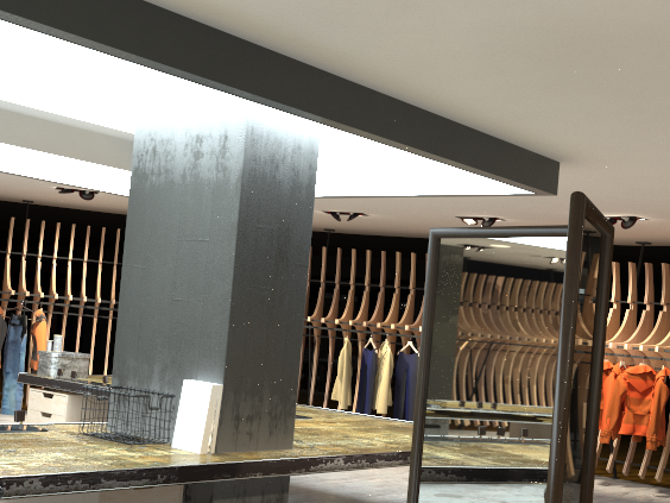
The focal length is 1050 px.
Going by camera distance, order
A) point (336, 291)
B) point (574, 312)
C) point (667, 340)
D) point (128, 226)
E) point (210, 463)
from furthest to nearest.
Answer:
point (336, 291) > point (667, 340) > point (128, 226) > point (210, 463) > point (574, 312)

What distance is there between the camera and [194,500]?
5.55 m

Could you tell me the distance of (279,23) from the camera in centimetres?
470

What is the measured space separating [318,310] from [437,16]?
9.75 m

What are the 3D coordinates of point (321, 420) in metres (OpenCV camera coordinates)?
(-0.10, 1.28, 7.98)

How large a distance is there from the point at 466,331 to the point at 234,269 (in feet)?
5.91

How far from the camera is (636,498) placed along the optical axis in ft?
35.4

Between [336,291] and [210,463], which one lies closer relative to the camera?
[210,463]

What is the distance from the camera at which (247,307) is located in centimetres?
565

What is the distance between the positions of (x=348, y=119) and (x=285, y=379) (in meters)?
1.49

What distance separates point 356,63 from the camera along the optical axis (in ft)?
17.4

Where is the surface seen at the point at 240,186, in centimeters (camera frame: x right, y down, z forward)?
(-50, -35, 559)

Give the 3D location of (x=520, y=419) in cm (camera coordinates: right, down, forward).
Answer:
(67, 61, 386)

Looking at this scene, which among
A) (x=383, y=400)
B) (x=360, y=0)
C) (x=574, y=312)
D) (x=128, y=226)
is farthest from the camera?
(x=383, y=400)

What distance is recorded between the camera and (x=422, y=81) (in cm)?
558

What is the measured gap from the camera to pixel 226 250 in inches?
220

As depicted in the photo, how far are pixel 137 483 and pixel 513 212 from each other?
6.93 metres

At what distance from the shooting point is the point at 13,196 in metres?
13.6

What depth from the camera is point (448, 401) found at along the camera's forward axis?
4127 mm

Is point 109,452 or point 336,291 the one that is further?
point 336,291

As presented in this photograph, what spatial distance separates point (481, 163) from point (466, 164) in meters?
0.19

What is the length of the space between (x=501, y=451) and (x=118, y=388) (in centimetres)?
263

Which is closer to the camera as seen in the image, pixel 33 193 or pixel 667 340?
pixel 667 340
